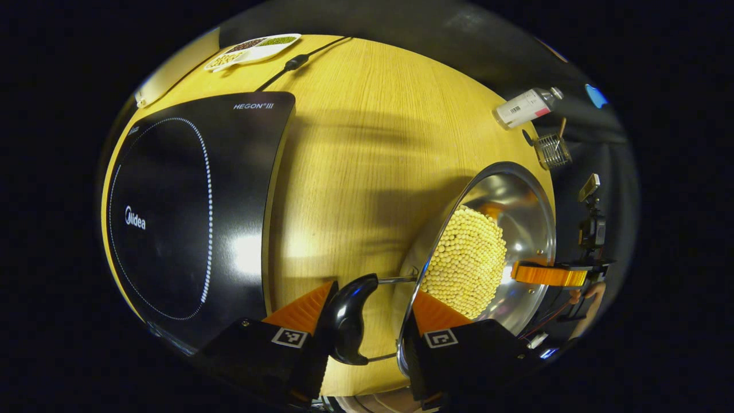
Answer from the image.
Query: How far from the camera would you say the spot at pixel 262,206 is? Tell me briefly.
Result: 9.5 centimeters.
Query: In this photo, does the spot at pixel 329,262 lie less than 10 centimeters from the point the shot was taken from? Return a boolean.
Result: false
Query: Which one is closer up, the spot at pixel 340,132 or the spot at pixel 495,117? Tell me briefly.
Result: The spot at pixel 340,132 is closer to the camera.
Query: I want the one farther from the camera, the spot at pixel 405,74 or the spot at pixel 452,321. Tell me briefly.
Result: My answer is the spot at pixel 405,74.
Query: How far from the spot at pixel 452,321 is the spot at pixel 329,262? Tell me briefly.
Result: The distance is about 11.3 centimeters.
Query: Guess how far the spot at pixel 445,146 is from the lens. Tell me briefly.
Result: 21.2 centimeters from the camera.
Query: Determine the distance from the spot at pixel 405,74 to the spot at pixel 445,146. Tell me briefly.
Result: It's about 15.9 centimeters.
